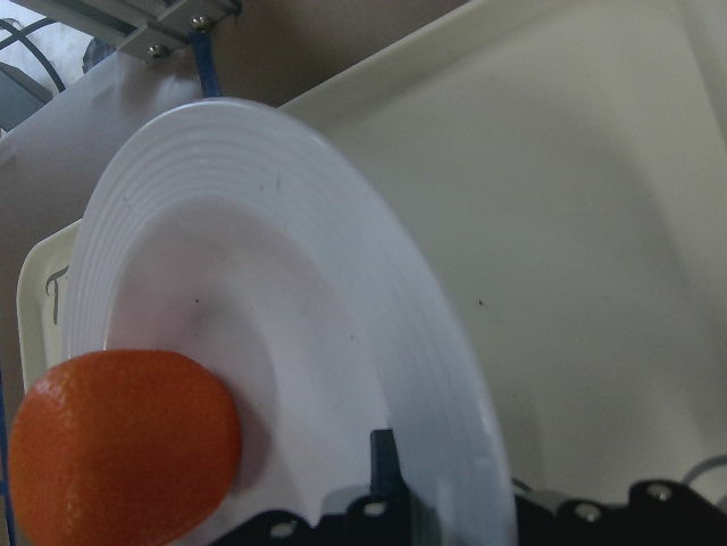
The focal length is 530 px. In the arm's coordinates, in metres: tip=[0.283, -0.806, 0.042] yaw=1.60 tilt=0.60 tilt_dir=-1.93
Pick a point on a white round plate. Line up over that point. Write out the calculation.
White round plate: at (239, 249)
Spot straight below the gripper: (447, 447)
Gap right in the picture ≈ -0.056 m
Gap up in the picture ≈ 0.071 m
Picture right, in the arm's axes = (cos(yaw), sin(yaw)) = (cos(1.60), sin(1.60)) = (-0.029, 1.000)
Picture up, in the arm's axes = (-sin(yaw), cos(yaw)) = (-1.000, -0.029)
Move = gap right · picture right + gap up · picture up = -0.056 · (-0.029, 1.000) + 0.071 · (-1.000, -0.029) = (-0.069, -0.058) m
Target = tip + move = (0.283, -0.806) + (-0.069, -0.058) = (0.214, -0.864) m
Distance to move = √((-0.069)² + (-0.058)²) = 0.090 m
Lined up to begin with (within 0.02 m)? 0.090 ≥ 0.02, so no
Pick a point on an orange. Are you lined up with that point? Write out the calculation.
Orange: at (127, 444)
Spot straight below the gripper: (447, 447)
Gap right in the picture ≈ -0.101 m
Gap up in the picture ≈ 0.002 m
Picture right, in the arm's axes = (cos(yaw), sin(yaw)) = (cos(1.60), sin(1.60)) = (-0.029, 1.000)
Picture up, in the arm's axes = (-sin(yaw), cos(yaw)) = (-1.000, -0.029)
Move = gap right · picture right + gap up · picture up = -0.101 · (-0.029, 1.000) + 0.002 · (-1.000, -0.029) = (0.001, -0.101) m
Target = tip + move = (0.283, -0.806) + (0.001, -0.101) = (0.284, -0.907) m
Distance to move = √(0.001² + (-0.101)²) = 0.101 m
Lined up (within 0.02 m)? 0.101 ≥ 0.02, so no
